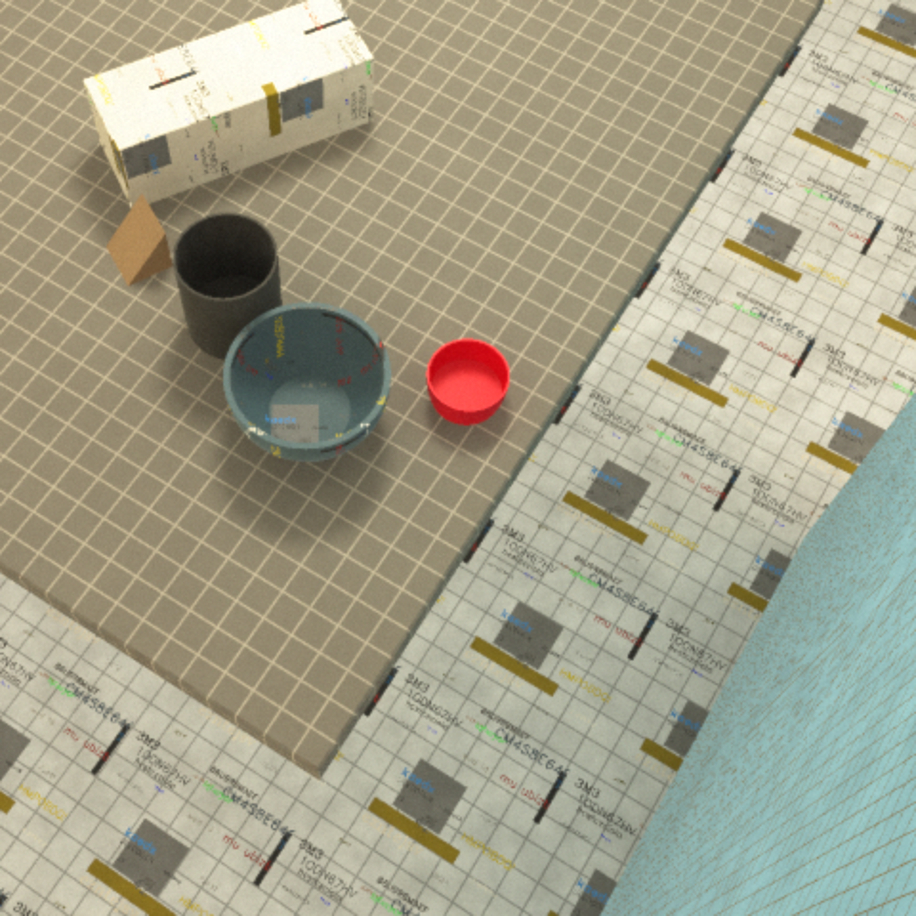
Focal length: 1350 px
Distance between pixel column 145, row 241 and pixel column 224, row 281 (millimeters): 67
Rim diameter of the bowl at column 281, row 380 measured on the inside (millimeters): 109
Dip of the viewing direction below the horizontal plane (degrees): 64
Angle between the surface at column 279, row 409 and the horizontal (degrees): 2
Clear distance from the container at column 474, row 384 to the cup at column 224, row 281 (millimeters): 119
